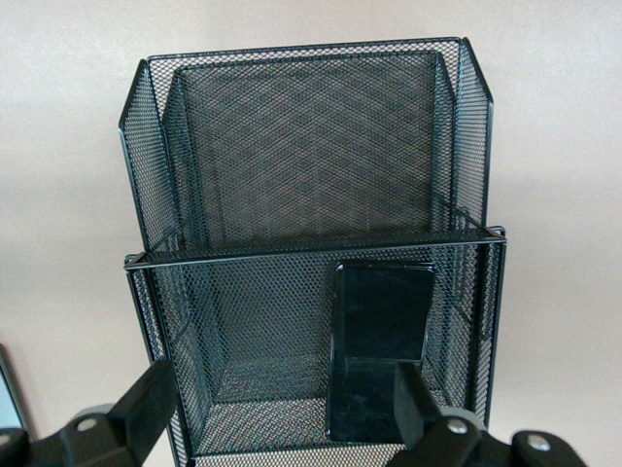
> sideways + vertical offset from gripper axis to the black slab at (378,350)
It's 6.0 centimeters to the right and 3.9 centimeters down.
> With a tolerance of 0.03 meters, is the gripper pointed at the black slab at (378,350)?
no
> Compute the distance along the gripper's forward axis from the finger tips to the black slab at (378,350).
About 11.1 centimeters, forward only.
